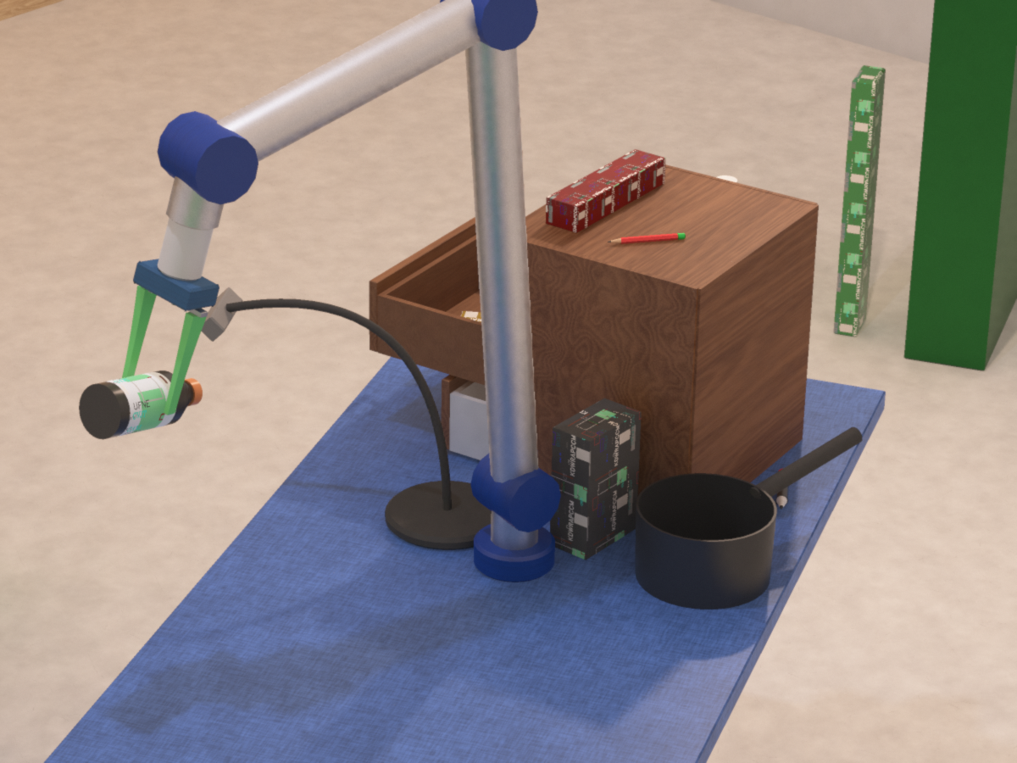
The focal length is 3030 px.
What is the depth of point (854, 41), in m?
7.532
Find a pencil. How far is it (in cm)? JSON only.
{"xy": [649, 238], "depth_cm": 374.5}
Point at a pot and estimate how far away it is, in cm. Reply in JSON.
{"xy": [715, 518], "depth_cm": 374.6}
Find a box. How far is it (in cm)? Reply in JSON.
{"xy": [605, 191], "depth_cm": 379.8}
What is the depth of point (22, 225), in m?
6.440
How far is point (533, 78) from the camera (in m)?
7.273
